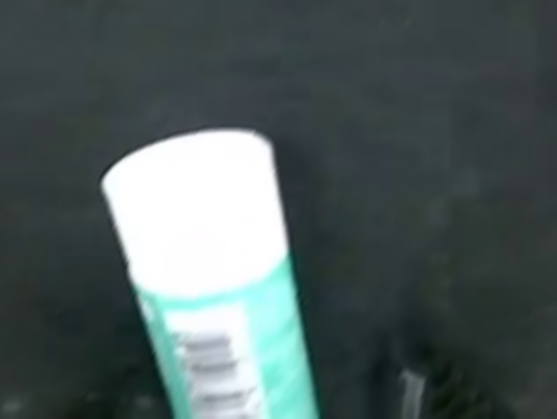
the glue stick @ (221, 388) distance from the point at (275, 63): 4.4 centimetres
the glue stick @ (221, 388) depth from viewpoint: 10.8 centimetres
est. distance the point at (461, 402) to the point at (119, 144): 5.9 centimetres
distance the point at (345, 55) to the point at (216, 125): 1.8 centimetres
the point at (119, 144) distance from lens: 10.2 centimetres
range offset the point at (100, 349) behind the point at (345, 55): 2.1 centimetres
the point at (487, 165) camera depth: 10.6 centimetres
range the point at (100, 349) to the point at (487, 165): 6.1 centimetres
